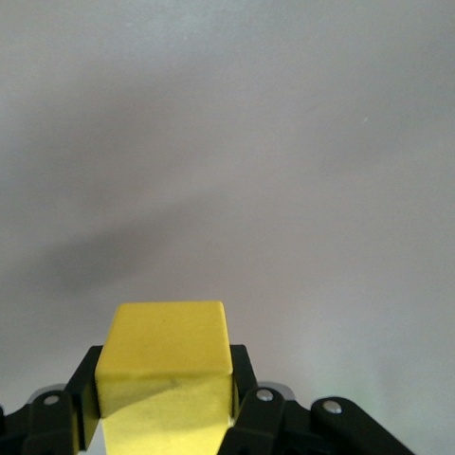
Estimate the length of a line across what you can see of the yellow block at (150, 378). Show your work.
True span ≈ 4.6 cm
Endpoints: (96, 378), (231, 378)
Apparent span = 231 − 96 = 135 px
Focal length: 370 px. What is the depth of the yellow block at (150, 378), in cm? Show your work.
Distance = focal length × true span ÷ apparent span = 370 × 4.6 ÷ 135 = 12.6 cm
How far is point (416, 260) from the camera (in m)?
0.419
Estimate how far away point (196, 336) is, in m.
0.140
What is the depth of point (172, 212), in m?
0.368
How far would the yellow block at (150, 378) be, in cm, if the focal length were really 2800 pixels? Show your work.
Distance = focal length × true span ÷ apparent span = 2800 × 4.6 ÷ 135 = 95.4 cm
